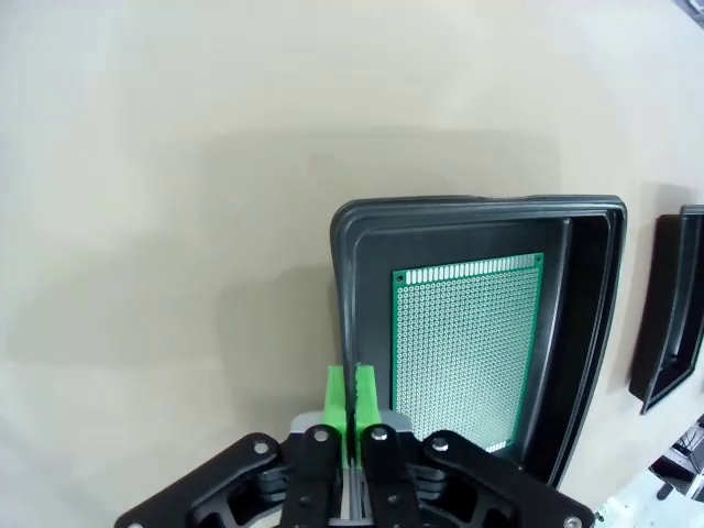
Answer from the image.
The Euclidean distance from the point at <400, 112> to the BCB at <461, 340> measures 10 cm.
Between the point at <43, 465> and the point at <607, 405>, the one lying at greater depth is the point at <607, 405>.
The BCB at <461, 340> appears at a camera distance of 16 cm.
In camera coordinates, the point at <180, 307> has a depth of 15 cm.
From the viewpoint of this photo, the point at <439, 264> is 15 cm away.
